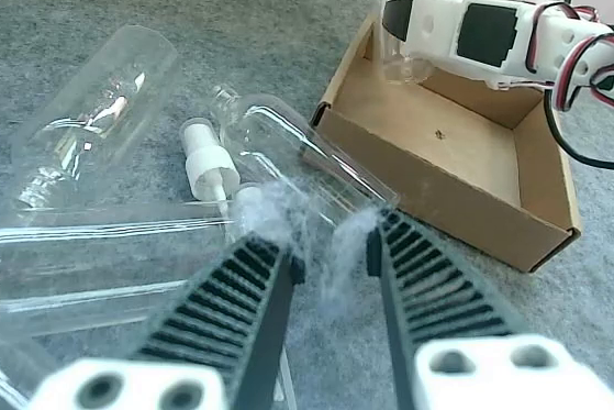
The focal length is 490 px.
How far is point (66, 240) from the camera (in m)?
0.20
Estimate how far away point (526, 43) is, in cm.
20.2
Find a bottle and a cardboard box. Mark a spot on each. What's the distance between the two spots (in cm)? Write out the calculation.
Bottle: pixel (87, 130), depth ≈ 24.6 cm
Cardboard box: pixel (472, 162), depth ≈ 35.2 cm
Offset across the image ≈ 22.1 cm
Depth offset = 35.2 − 24.6 = 10.6 cm
Distance = √(offset across the image² + depth offset²) = √(22.1² + 10.6²) = 24.5 cm
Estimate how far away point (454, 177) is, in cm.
26.8
